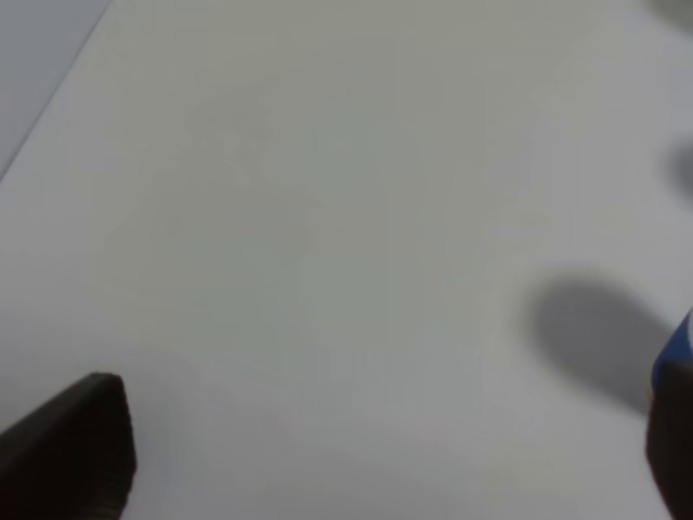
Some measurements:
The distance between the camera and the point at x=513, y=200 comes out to 453 mm.
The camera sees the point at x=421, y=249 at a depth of 424 mm.
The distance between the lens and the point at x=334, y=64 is 527 mm.
